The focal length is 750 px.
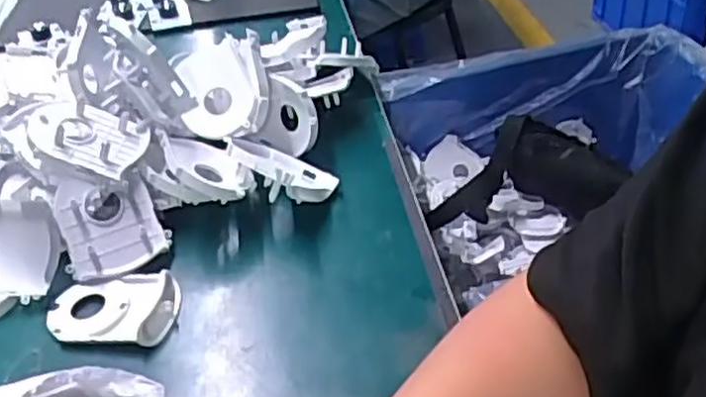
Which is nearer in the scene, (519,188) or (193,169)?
(193,169)

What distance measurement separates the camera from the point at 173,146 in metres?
0.573

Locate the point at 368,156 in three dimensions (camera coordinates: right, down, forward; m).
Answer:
(0.013, -0.034, 0.620)

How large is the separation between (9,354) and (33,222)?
9.0 cm

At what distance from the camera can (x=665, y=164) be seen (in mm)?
309

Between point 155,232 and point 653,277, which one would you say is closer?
point 653,277

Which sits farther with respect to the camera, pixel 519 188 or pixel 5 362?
pixel 519 188

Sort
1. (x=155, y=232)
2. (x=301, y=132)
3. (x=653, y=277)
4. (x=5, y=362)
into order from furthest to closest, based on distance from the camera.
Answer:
(x=301, y=132)
(x=155, y=232)
(x=5, y=362)
(x=653, y=277)

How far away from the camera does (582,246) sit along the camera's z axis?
1.183 feet

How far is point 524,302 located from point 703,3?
1.364m

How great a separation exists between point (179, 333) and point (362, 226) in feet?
0.489

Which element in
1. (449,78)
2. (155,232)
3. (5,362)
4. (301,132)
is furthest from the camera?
(449,78)

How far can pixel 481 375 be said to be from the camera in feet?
1.132

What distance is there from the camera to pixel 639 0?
63.61 inches

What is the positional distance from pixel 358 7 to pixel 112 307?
89.0 cm

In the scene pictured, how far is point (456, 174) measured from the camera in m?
1.011

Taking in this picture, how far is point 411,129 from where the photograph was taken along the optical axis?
98.2cm

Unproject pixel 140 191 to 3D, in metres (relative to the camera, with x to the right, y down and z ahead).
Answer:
(-0.153, -0.005, 0.542)

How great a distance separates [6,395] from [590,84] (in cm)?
81.2

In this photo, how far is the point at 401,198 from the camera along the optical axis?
57.3cm

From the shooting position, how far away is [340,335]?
47.7 centimetres

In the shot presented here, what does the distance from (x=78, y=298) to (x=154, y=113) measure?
14.1 cm

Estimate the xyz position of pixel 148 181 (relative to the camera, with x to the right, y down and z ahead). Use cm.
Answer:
(-14.7, -1.2, 54.3)
